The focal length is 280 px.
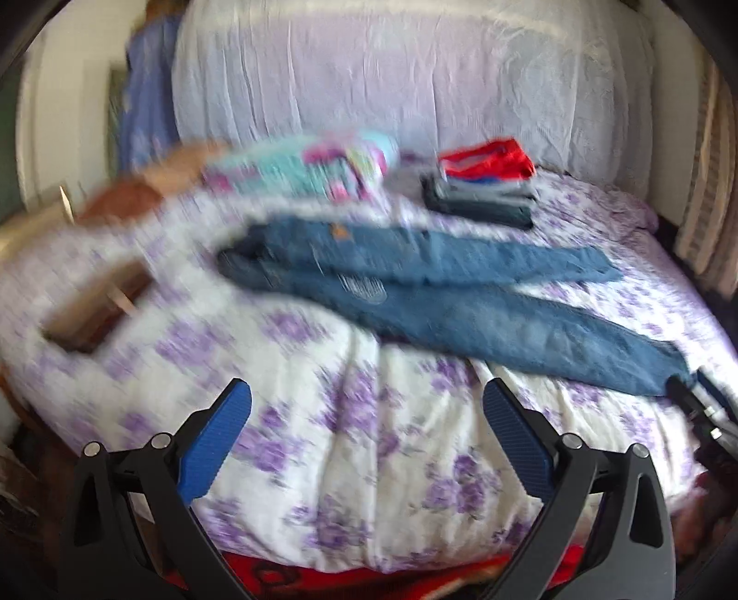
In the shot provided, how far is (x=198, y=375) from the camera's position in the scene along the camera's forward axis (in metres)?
0.191

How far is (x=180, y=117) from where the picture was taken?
0.761 metres

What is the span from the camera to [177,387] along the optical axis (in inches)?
7.01

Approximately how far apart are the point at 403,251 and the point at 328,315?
148mm

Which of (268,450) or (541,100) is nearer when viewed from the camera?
(268,450)

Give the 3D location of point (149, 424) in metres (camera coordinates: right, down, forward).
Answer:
(-0.159, 0.089, 0.149)

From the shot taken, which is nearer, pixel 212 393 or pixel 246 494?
pixel 246 494

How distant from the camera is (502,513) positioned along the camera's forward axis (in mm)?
132

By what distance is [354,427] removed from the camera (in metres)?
0.186

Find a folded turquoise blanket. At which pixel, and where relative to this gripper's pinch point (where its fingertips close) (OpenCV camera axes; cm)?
[300, 171], offset (-14.2, -31.8, 42.3)

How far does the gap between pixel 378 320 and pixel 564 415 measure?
193 millimetres

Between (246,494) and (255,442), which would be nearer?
(246,494)

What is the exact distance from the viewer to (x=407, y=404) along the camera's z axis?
0.205 metres

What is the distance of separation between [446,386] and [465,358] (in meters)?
0.039

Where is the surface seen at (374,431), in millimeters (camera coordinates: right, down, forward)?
(6, 90, 184)

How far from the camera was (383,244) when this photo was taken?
0.357m

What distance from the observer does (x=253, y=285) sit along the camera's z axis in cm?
28.2

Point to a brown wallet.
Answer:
(92, 309)

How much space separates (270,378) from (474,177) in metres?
0.559
